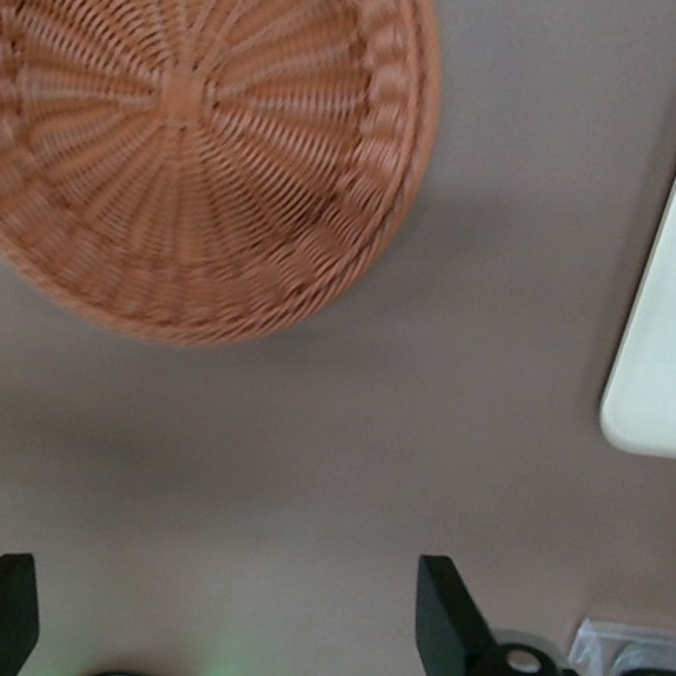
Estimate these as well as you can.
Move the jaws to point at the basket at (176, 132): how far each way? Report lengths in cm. left 5.2, up 15.1
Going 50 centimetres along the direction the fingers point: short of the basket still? no
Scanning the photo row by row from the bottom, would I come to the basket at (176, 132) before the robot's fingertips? no
